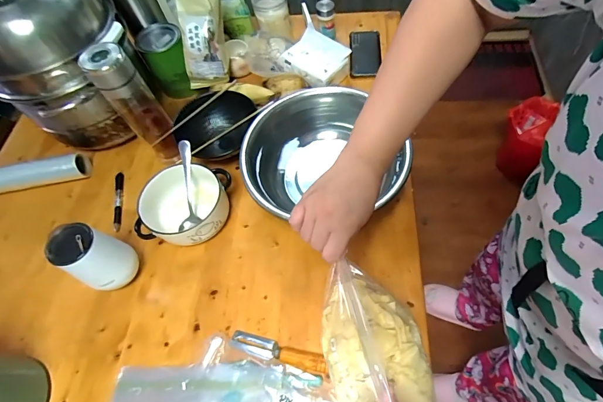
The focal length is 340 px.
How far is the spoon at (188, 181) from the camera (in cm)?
65.0
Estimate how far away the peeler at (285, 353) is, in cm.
53.8
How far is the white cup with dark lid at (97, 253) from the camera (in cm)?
56.5
